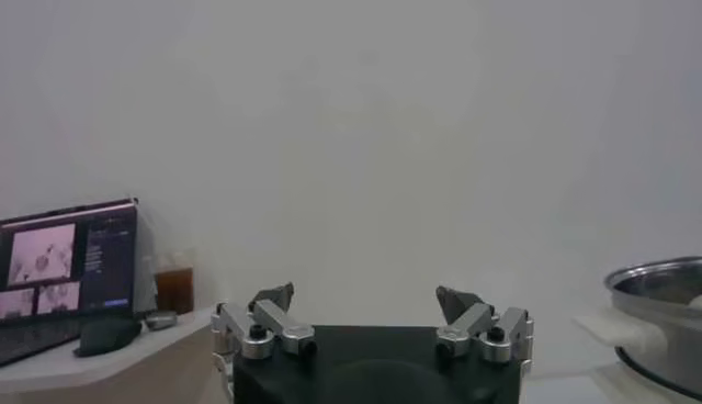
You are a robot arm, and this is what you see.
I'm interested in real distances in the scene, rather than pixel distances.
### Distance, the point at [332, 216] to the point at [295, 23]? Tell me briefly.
Approximately 41.0cm.

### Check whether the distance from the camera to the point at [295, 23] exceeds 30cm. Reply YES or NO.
YES

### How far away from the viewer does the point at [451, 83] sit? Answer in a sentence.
I'd estimate 70.0cm.

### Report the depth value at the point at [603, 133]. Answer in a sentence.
The camera is 65.4cm from the point at [603, 133].

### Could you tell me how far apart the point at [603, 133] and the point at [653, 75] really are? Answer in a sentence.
I'd say 13.2cm.

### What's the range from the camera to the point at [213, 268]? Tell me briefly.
About 77.1cm.

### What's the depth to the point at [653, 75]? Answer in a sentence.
It's roughly 64.4cm from the lens.

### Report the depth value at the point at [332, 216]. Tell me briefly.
Looks like 73.1cm.

